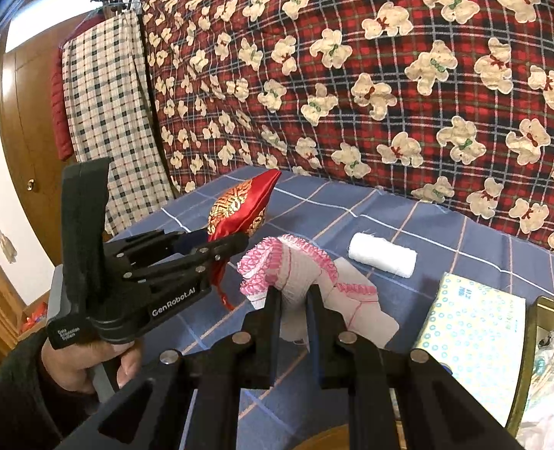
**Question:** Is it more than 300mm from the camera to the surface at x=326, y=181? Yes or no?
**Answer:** Yes

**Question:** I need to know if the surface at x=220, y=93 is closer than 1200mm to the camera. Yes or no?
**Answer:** Yes

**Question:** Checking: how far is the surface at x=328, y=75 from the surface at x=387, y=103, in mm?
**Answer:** 105mm

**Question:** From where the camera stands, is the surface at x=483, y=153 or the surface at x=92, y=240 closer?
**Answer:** The surface at x=92, y=240

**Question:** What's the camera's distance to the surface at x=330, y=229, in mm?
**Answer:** 326mm

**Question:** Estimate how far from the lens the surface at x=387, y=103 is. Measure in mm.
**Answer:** 285mm

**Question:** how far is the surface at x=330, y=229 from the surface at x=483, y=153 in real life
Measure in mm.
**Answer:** 259mm

